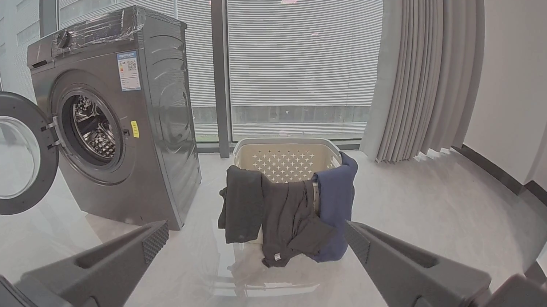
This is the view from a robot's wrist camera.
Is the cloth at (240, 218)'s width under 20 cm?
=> Yep.
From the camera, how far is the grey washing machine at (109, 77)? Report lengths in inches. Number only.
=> 18.4
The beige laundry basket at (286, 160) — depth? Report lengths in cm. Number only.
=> 78.5
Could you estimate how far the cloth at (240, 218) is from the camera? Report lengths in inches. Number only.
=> 21.2
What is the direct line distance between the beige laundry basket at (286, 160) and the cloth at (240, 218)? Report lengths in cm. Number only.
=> 33.5
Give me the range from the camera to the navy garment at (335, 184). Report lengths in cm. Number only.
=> 50.2
